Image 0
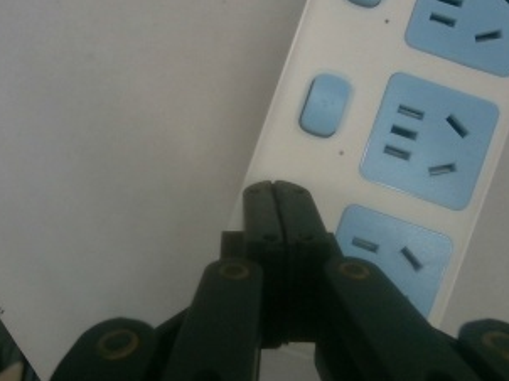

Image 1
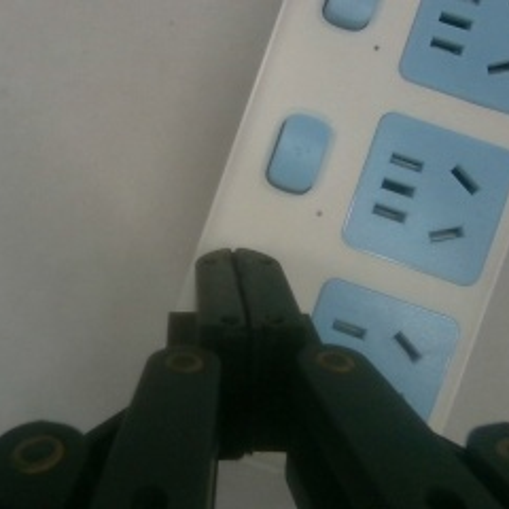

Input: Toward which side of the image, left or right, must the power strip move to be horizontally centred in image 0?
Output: Left.
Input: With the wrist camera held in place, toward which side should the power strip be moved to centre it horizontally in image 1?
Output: Left.
